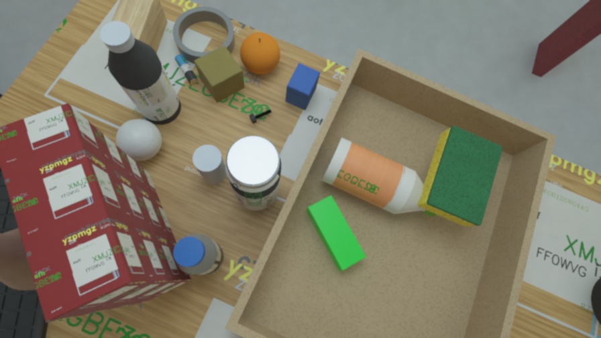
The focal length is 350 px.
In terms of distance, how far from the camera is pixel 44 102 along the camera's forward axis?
1.683ft

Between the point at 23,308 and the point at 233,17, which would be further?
the point at 233,17

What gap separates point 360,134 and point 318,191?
0.370 ft

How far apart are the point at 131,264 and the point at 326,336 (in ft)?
0.93

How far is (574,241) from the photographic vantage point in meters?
0.53

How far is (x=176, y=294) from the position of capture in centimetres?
45.4

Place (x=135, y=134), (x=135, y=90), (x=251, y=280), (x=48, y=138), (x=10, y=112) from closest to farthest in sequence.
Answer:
(x=48, y=138)
(x=251, y=280)
(x=135, y=90)
(x=135, y=134)
(x=10, y=112)

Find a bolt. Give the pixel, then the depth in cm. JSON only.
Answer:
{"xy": [261, 115], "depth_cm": 52.8}

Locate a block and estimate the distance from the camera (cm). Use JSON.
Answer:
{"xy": [220, 74], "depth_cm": 49.7}

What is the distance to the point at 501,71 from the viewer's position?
156.2 cm

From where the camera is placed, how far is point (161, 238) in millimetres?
404

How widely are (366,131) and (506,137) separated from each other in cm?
20.5

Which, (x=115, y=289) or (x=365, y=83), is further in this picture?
(x=365, y=83)

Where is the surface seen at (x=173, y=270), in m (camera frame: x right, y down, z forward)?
(-0.141, 0.113, 0.390)

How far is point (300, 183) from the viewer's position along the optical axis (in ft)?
1.43

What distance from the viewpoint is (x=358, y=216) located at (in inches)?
19.78

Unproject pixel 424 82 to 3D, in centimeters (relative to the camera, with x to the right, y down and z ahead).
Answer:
(17.5, -12.1, 49.4)

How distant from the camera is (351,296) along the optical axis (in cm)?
47.0

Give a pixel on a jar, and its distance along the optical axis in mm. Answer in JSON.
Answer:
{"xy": [253, 172], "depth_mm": 370}

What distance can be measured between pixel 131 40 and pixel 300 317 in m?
0.38
